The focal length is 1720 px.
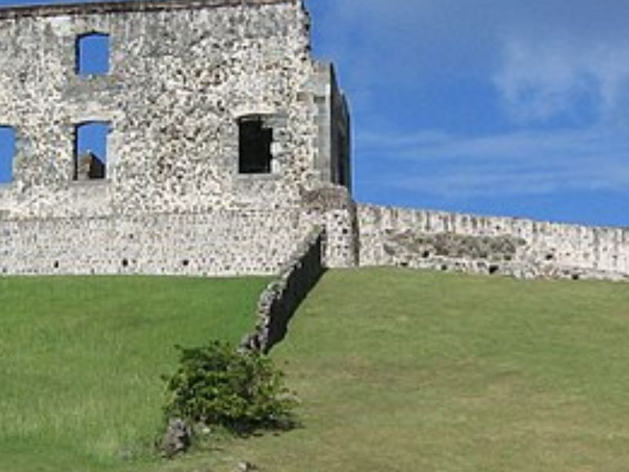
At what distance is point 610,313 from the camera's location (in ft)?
111

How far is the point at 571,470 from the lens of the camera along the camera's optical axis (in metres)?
22.2

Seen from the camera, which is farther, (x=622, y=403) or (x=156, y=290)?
(x=156, y=290)

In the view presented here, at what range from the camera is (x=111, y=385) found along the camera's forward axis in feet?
90.8

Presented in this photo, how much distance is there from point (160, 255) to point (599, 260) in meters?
10.2

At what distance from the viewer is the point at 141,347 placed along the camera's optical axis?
99.8 feet

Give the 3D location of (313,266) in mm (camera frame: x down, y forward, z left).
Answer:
(658, 36775, 27)

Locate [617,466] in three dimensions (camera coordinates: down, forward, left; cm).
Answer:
(300, 2242, -393)

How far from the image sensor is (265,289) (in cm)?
3341

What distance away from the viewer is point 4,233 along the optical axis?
42298 millimetres

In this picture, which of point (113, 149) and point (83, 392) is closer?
point (83, 392)

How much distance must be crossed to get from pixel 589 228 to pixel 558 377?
41.4 feet

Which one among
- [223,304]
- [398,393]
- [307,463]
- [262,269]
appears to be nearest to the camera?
[307,463]

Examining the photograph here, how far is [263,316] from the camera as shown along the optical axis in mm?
29604

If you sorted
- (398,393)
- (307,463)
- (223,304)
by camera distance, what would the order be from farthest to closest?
1. (223,304)
2. (398,393)
3. (307,463)

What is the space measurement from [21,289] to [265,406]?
42.8 feet

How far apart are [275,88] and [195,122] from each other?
223cm

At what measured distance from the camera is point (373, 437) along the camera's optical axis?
2377 cm

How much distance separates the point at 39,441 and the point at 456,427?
591 cm

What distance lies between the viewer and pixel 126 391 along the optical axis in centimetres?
2713

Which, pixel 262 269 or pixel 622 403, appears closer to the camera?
pixel 622 403

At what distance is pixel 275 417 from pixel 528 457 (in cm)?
385

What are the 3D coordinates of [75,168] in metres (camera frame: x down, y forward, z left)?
(-1.79, 45.62, 6.35)
